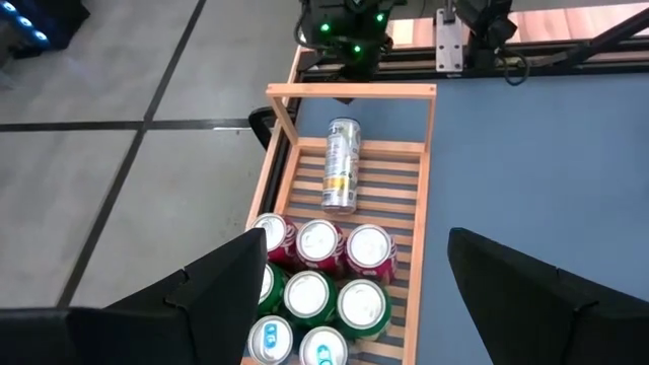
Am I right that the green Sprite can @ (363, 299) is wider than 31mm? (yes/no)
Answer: yes
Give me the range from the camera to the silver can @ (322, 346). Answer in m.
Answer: Its depth is about 0.344m.
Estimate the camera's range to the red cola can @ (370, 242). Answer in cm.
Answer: It's roughly 40.2cm from the lens.
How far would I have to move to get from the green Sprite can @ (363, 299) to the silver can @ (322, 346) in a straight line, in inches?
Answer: They're about 2.6in apart.
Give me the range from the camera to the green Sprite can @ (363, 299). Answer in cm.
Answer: 37.1cm.
